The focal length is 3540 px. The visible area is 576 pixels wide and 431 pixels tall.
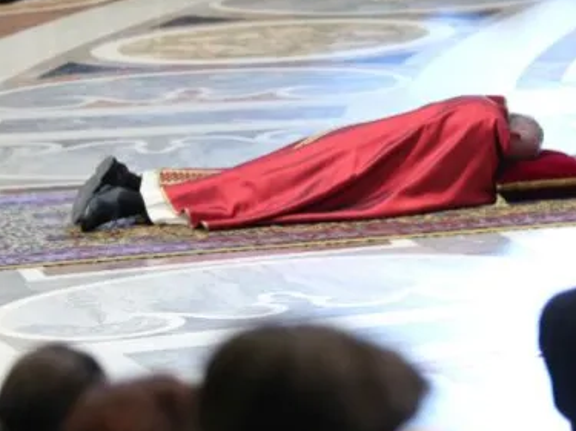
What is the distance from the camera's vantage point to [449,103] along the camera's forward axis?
11.4 meters

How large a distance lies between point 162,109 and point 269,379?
12.2m

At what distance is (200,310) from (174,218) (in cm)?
170

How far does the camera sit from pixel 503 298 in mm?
9549

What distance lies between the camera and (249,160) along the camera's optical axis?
1276 centimetres

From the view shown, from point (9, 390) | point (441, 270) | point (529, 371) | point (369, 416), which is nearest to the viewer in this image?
point (369, 416)

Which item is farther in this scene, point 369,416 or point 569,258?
point 569,258

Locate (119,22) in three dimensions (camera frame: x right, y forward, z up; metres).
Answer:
(-0.95, 19.78, 1.08)

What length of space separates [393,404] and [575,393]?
6.89ft

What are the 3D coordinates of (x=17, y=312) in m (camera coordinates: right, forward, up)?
(-0.74, 9.71, -0.27)

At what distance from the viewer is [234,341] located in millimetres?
2922

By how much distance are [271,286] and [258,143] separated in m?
3.56

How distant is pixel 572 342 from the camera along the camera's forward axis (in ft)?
16.1

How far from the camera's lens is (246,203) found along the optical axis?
11268 millimetres

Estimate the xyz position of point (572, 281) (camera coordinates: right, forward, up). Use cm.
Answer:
(78, 979, -18)

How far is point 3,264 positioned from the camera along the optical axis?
416 inches

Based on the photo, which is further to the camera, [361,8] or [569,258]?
[361,8]

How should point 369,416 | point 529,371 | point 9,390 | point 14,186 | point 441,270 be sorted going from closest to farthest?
point 369,416 < point 9,390 < point 529,371 < point 441,270 < point 14,186

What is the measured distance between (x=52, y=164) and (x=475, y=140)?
242 cm

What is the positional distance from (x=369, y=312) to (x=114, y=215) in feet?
6.53

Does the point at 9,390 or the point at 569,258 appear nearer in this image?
the point at 9,390

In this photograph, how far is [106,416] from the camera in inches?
118

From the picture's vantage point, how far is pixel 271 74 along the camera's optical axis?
16289 mm
